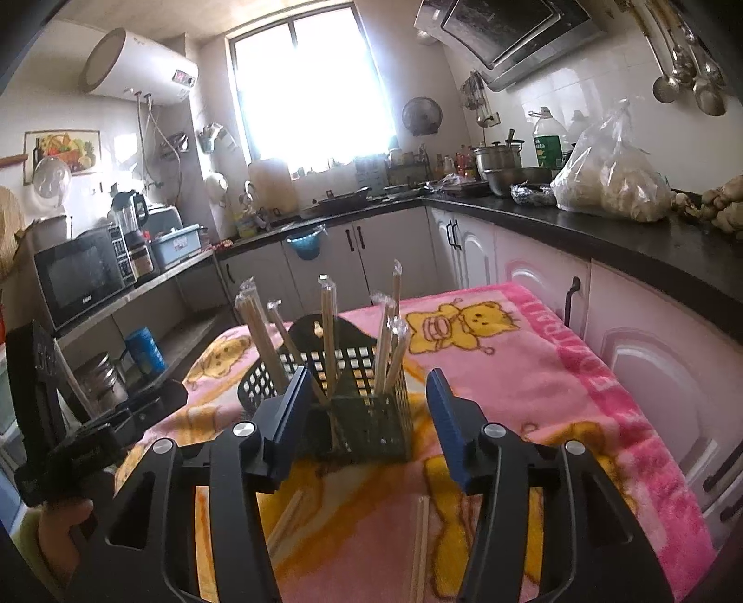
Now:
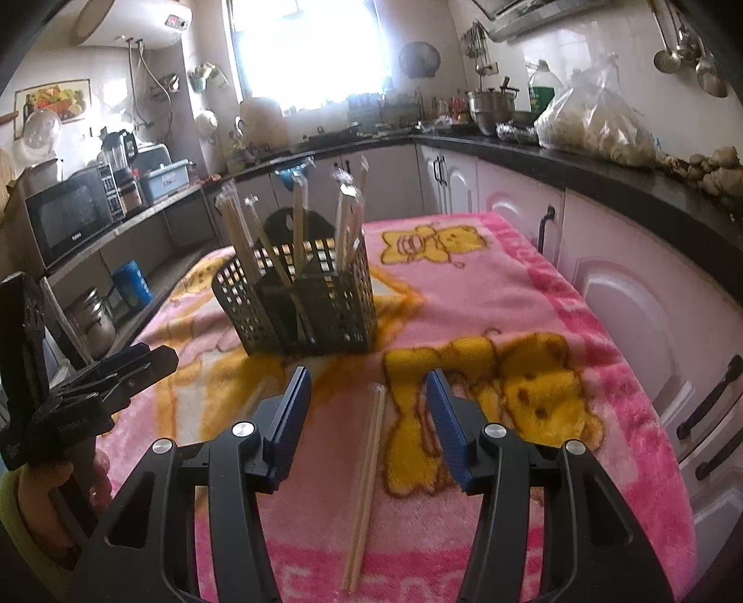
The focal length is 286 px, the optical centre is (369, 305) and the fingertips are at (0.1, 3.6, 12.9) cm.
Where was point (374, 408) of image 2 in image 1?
[418, 520]
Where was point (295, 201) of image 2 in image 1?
[323, 306]
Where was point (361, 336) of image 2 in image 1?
[400, 446]
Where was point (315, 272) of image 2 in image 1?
[352, 392]
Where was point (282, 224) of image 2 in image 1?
[310, 330]
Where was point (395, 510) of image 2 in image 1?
out of view
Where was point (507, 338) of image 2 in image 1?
[544, 433]
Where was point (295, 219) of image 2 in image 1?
[324, 328]
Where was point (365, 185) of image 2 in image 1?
[397, 291]
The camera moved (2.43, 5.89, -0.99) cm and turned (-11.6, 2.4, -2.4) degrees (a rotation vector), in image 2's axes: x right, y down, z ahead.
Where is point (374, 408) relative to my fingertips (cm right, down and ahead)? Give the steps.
In image 1: (418, 520)
Lens distortion: too large to triangulate
Depth ≈ 26.0 cm
Right of the camera ≈ 0.4 cm
Down from the camera ≈ 9.9 cm
Offset = (right, down, depth) − fingertips = (0.4, 9.9, 26.0) − (0.1, 3.6, 12.9) = (0.3, 6.3, 13.1) cm
Between the fingers? no
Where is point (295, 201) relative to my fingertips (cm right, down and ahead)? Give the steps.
In image 1: (323, 306)
Lens distortion: too large to triangulate
Depth ≈ 30.3 cm
Right of the camera ≈ -8.5 cm
Down from the camera ≈ -11.9 cm
Offset = (right, down, depth) − fingertips = (-8.5, -11.9, 30.3) − (0.1, 3.6, 12.9) = (-8.6, -15.5, 17.4) cm
Between the fingers? no
